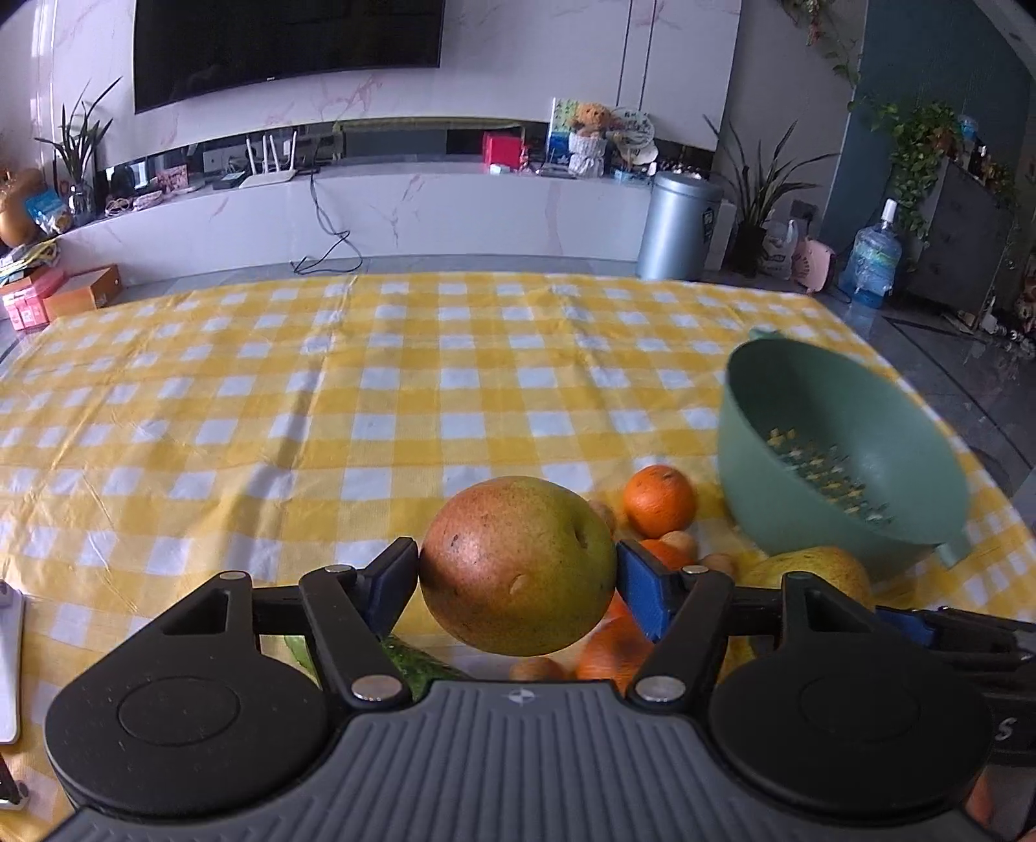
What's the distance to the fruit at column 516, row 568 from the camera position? about 124 millimeters
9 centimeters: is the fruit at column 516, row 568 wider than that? no
